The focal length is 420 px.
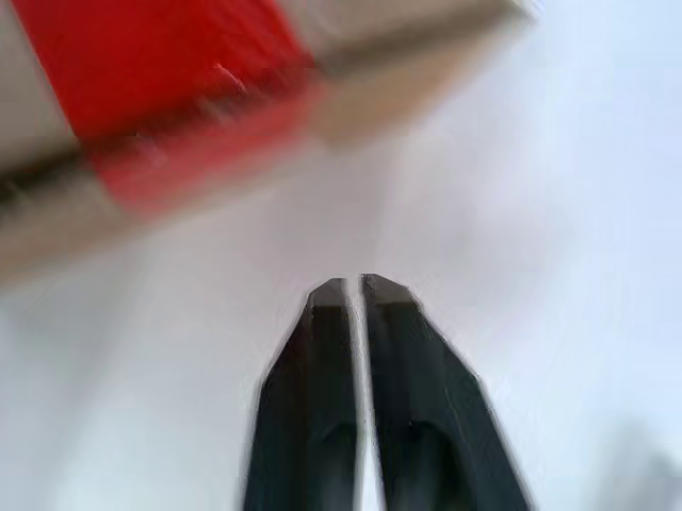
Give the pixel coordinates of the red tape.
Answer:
(161,54)

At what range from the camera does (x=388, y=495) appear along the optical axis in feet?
0.22

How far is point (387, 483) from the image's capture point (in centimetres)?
6.8

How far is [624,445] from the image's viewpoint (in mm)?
149

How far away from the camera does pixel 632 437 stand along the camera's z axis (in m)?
0.15

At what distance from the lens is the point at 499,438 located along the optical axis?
0.200 ft

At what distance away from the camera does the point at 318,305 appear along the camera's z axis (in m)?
0.08

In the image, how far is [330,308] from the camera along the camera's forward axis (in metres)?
0.08
